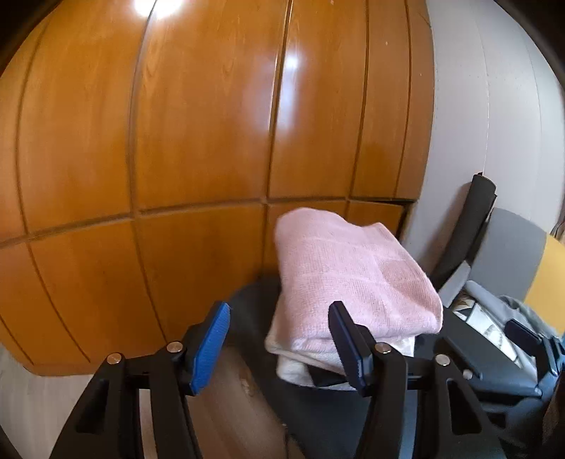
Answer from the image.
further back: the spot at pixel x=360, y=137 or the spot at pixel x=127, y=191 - The spot at pixel x=360, y=137.
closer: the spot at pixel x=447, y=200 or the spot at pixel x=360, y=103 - The spot at pixel x=360, y=103.
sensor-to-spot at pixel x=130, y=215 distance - 45.6 cm.
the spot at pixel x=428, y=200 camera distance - 119.2 cm.
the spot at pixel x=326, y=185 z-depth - 76.7 cm.
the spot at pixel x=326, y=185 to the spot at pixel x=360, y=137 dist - 26.5 cm.
